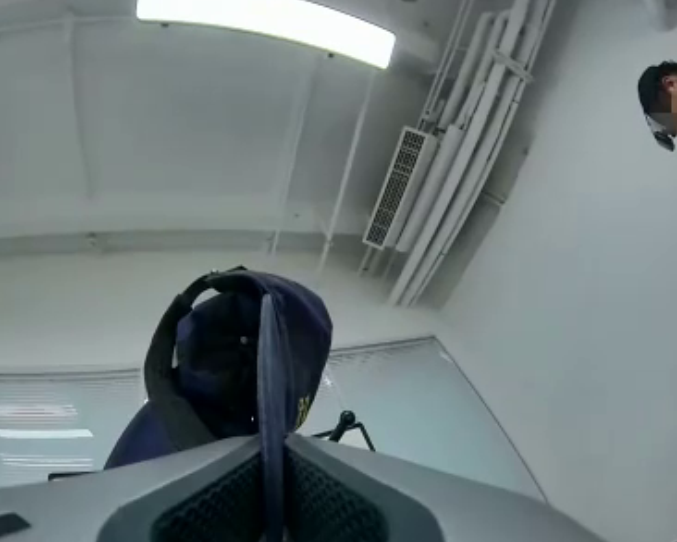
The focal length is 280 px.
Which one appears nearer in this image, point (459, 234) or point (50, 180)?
point (50, 180)

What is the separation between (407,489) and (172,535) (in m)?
0.067

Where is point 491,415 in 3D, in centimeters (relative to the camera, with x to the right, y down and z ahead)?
(120.5, 105.0, 190.1)

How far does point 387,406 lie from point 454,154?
1.814 metres

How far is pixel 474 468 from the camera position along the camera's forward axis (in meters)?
1.487

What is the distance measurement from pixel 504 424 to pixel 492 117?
2.225m

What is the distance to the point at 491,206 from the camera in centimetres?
235.7

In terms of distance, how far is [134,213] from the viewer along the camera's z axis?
1806 mm

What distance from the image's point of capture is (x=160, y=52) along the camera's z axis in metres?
1.360

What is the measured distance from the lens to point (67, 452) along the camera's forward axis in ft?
2.476

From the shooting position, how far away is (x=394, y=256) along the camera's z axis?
2.922 metres

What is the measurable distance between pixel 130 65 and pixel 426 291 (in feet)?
10.212

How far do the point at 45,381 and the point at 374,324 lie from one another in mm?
2381

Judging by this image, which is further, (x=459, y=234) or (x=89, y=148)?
(x=459, y=234)

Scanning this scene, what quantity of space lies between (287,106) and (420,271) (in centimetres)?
171.7

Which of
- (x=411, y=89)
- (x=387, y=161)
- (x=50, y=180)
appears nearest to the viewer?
(x=50, y=180)

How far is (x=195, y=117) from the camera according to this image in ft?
5.616

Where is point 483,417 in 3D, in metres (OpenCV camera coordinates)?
(1.122, 1.042, 1.863)

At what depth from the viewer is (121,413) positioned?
1047 millimetres

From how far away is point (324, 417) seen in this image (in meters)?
1.468

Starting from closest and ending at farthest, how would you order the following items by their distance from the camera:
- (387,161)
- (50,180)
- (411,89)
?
(50,180)
(411,89)
(387,161)

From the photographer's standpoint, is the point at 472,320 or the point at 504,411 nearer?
the point at 504,411

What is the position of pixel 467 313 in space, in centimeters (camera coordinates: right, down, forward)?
(114.4, 35.5, 242.2)
